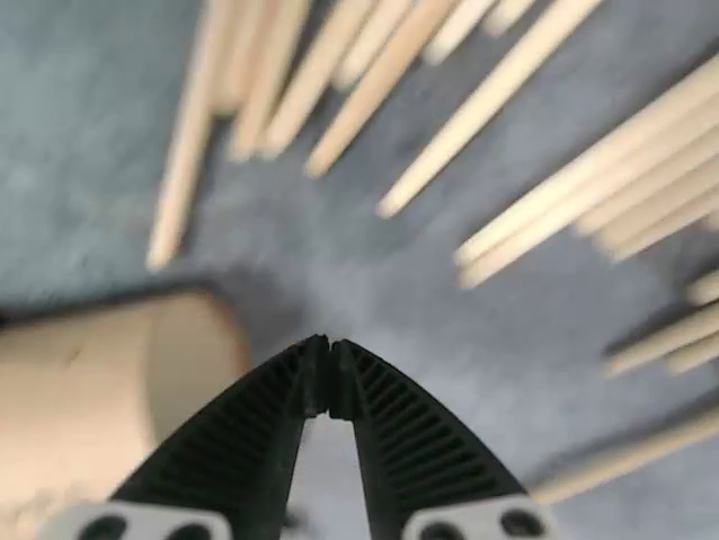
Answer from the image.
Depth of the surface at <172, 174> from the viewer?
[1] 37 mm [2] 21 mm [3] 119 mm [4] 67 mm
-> [3]
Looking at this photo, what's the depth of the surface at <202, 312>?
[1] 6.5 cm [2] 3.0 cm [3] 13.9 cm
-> [3]
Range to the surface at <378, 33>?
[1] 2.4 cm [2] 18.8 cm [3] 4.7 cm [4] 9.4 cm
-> [4]
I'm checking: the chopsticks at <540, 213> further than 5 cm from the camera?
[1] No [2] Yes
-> [2]
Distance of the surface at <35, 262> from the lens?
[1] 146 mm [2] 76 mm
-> [1]
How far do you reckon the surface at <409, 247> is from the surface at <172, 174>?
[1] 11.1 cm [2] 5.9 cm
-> [2]
